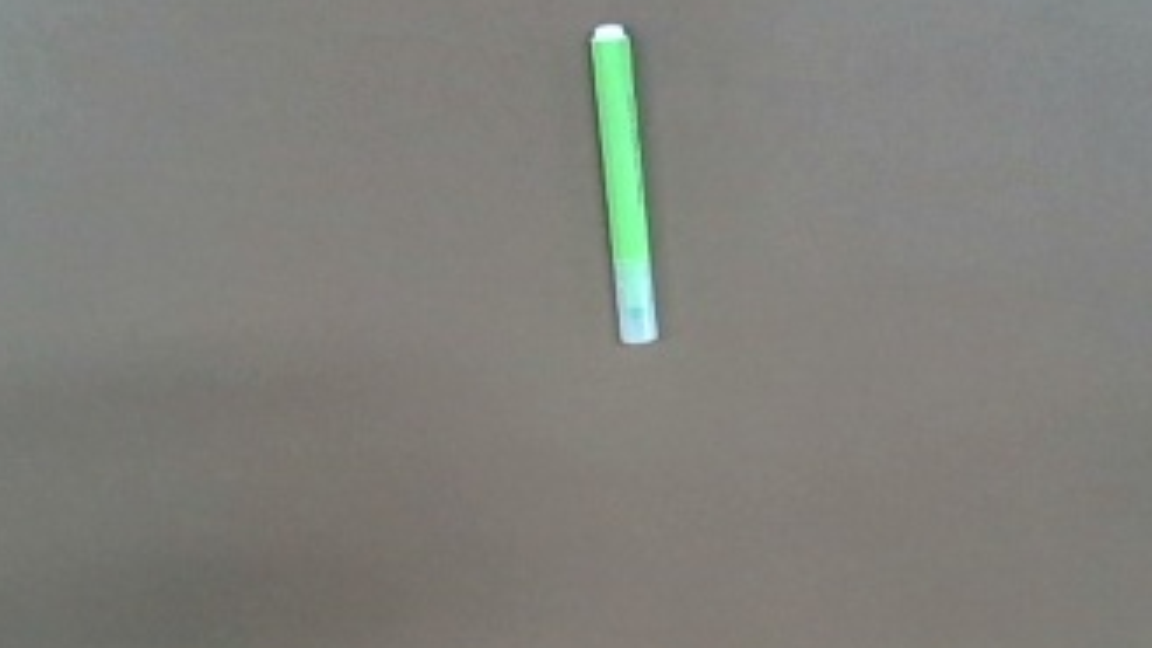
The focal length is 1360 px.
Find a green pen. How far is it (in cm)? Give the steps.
Pixel: (614, 54)
Edge pixels: (609, 25), (640, 346)
Apparent size = √((640 − 609)² + (346 − 25)²) = 322 px
True size ≈ 13.5 cm
Depth = focal length × true size / apparent size = 1360 × 13.5 / 322 = 57.0 cm
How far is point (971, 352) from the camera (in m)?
0.583
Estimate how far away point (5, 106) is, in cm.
56.8
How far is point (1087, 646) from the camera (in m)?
0.605
